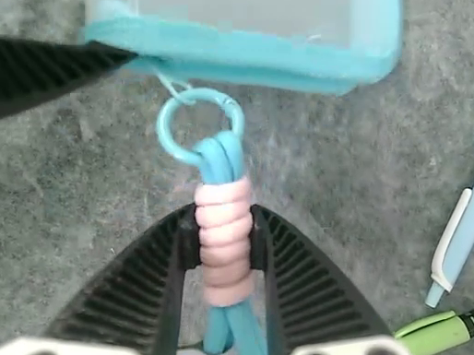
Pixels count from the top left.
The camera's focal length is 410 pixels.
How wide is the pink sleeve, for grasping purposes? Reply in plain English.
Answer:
0.015 m wide.
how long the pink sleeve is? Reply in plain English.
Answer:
Best guess, 0.035 m.
